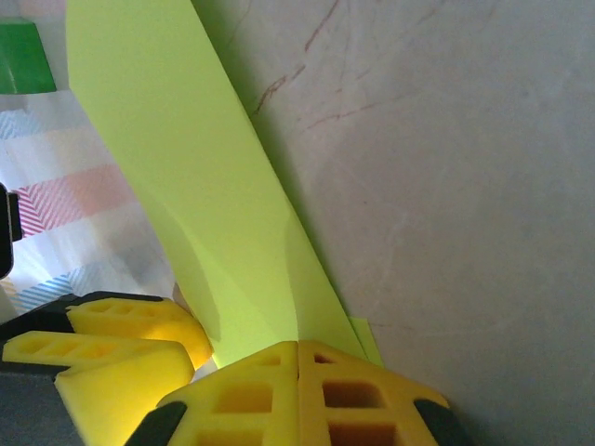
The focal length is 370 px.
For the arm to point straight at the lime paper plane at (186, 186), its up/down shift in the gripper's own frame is 1.4 in up.
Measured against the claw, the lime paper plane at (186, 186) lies left.
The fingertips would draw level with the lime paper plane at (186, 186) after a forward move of 1.2 in.
